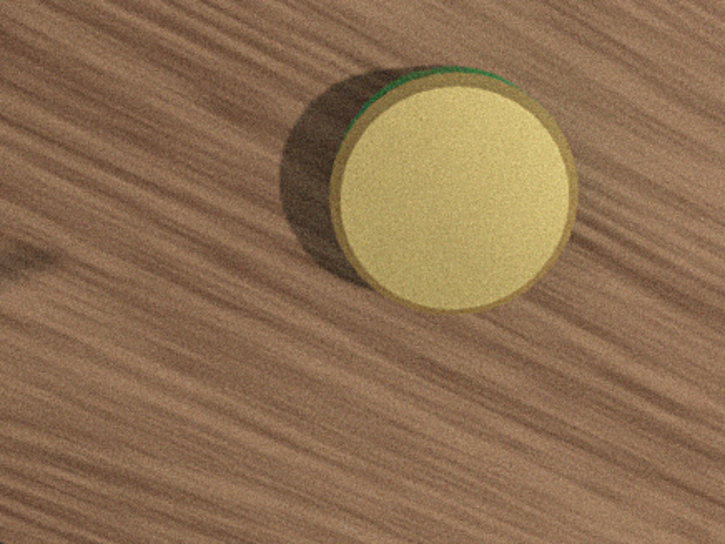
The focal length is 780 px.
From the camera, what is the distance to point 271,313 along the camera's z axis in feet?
1.029

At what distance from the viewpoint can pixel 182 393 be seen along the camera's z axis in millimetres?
327

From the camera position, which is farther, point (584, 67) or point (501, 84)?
point (584, 67)

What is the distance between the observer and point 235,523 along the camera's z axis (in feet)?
1.142

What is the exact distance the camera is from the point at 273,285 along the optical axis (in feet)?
1.016

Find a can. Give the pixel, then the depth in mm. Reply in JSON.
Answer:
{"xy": [453, 192], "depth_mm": 258}

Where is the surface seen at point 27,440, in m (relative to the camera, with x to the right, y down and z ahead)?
(-0.140, 0.071, 0.338)

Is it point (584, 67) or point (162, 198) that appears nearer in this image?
point (584, 67)

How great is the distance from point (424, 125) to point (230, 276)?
10.5cm

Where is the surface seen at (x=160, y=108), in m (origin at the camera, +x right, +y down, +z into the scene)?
(-0.073, -0.059, 0.288)

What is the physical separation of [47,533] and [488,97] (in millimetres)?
270

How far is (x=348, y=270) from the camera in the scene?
0.306 meters

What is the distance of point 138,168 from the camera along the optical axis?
0.972 feet

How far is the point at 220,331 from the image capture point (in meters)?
0.317

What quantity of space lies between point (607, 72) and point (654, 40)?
19 mm

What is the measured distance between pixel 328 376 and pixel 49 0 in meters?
0.172

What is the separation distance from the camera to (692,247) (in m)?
0.297
